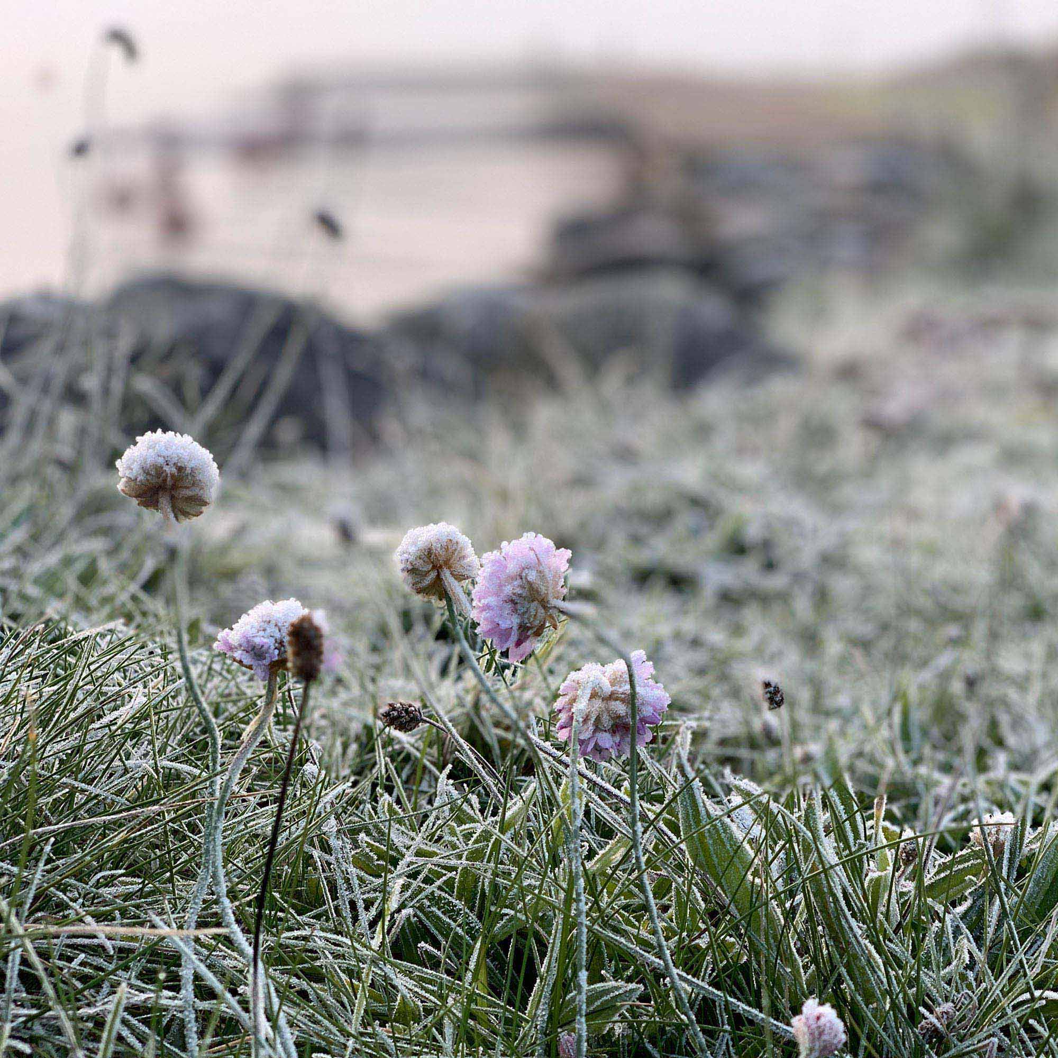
(1) how far away is the clump of pink flowers @ (520,592) from the camera in this shot
Answer in cm. Digits only.
Solution: 30.4
(2) what's the gap in depth from the white frosted flower @ (168,474) to the point at (523,848)
Answer in cm. Digits only.
Solution: 7.3
(3) How far into the scene is the small dark bud @ (304,647), counting from the camera (cm)? Digits only.
Solution: 28.3
(4) For the point at (173,726) and the slender green stem @ (272,857), which is farther from the camera?
Solution: point at (173,726)
(5) From the camera, how far is the point at (670,842) (cm)? Digits only.
Solution: 35.3
(6) Report the depth value at the point at (3,782). Answer in cm. Digits only.
Solution: 34.4
(7) The slender green stem @ (272,857) to the white frosted flower @ (168,474), how far (cm)? Digits only.
Solution: 7.7
